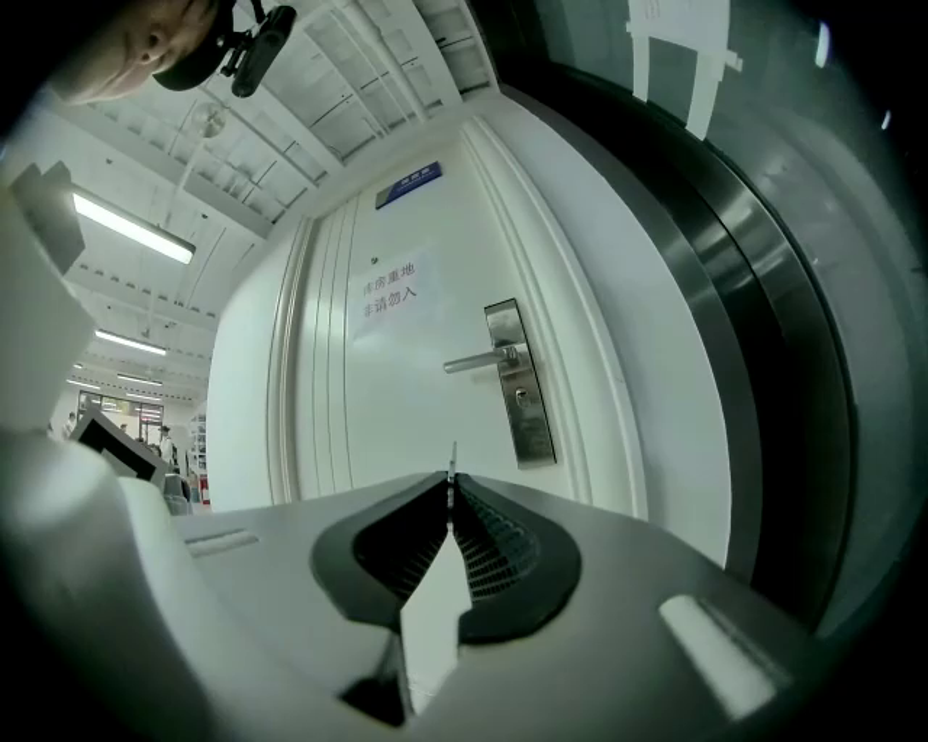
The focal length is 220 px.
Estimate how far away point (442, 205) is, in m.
0.583
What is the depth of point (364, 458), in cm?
50.4
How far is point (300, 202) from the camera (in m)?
1.115
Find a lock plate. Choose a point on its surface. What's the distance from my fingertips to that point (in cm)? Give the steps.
Where the fingertips would meet: at (448, 468), depth ≈ 10.7 cm
Lock plate: at (519, 384), depth ≈ 39.4 cm
Forward = object depth - fingertip depth = 39.4 - 10.7 = 28.7 cm
Right of the fingertips ≈ 11.3 cm
Down from the fingertips ≈ -1.8 cm
Straight-line distance = √(forward² + right² + down²) = √(28.7² + 11.3² + (-1.8)²) = 30.9 cm
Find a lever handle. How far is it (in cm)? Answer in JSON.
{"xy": [508, 354], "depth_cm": 36.2}
